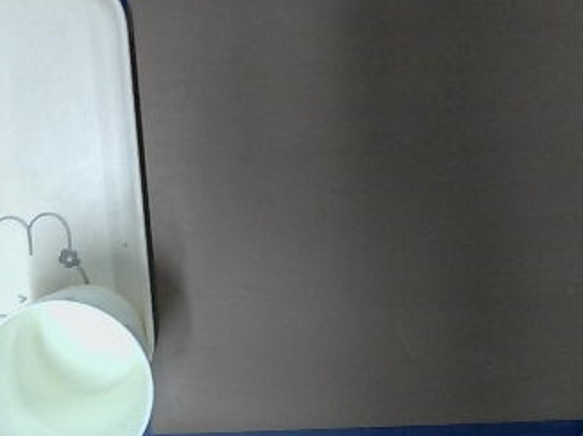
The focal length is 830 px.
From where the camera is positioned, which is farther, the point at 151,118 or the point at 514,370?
the point at 514,370

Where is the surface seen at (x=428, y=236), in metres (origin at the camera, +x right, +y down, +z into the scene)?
(0.069, 0.010, 0.430)

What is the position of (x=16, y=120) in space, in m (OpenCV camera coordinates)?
(-0.135, -0.048, 0.400)

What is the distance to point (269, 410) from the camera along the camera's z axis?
0.434 metres

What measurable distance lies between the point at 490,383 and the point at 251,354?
0.127 metres

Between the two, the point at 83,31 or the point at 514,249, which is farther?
the point at 514,249

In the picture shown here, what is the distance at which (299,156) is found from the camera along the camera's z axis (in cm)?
41.8

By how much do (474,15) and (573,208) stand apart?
109mm

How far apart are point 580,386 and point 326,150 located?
0.184 metres

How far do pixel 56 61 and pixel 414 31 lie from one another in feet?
0.574

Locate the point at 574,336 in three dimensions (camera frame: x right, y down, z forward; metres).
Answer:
(0.146, 0.062, 0.444)

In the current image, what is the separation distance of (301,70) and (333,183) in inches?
2.29

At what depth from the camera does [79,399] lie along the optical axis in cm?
41.1

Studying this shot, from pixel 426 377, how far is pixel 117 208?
7.21 inches

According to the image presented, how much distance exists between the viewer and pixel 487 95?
42.2 cm

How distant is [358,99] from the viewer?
1.368 feet

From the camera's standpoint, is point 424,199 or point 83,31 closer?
point 83,31

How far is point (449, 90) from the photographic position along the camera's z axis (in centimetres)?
42.0

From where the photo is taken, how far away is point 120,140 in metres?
0.405

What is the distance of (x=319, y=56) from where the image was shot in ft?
1.352

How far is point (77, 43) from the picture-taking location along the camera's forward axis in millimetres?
397
